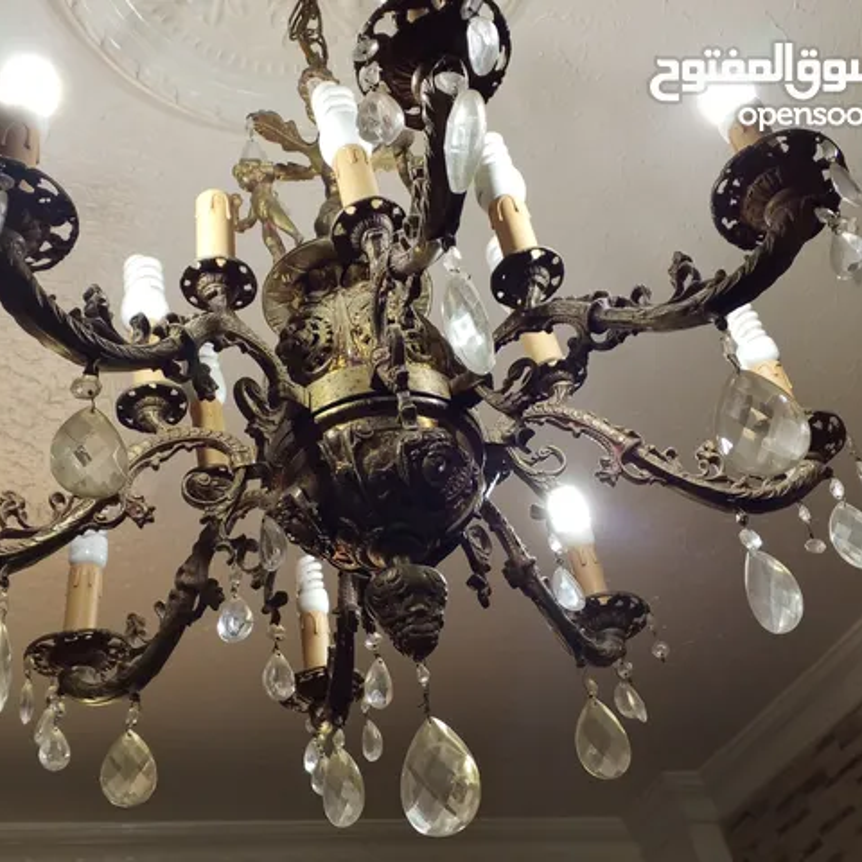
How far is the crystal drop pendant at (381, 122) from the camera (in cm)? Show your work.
Edge pixels: (381, 91), (381, 146)
Real size: about 3.0 cm
Size in pixels = 146 - 91 = 55 px
Focal length: about 1190 px
Depth = focal length * real size / size in pixels = 1190 * 3.0 / 55 = 64.9 cm
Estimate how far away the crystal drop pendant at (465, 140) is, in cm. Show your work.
Edge pixels: (474, 89), (452, 192)
Real size: about 5.5 cm
Size in pixels = sqrt((474 - 452)^2 + (192 - 89)^2) = 105 px
Depth = focal length * real size / size in pixels = 1190 * 5.5 / 105 = 62.3 cm
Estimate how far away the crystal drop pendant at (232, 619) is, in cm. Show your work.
Edge pixels: (235, 596), (235, 643)
Real size: about 3.7 cm
Size in pixels = 643 - 596 = 47 px
Depth = focal length * real size / size in pixels = 1190 * 3.7 / 47 = 93.7 cm
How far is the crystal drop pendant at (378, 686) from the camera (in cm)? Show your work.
Edge pixels: (378, 655), (378, 709)
Real size: about 4.4 cm
Size in pixels = 709 - 655 = 54 px
Depth = focal length * real size / size in pixels = 1190 * 4.4 / 54 = 97.0 cm
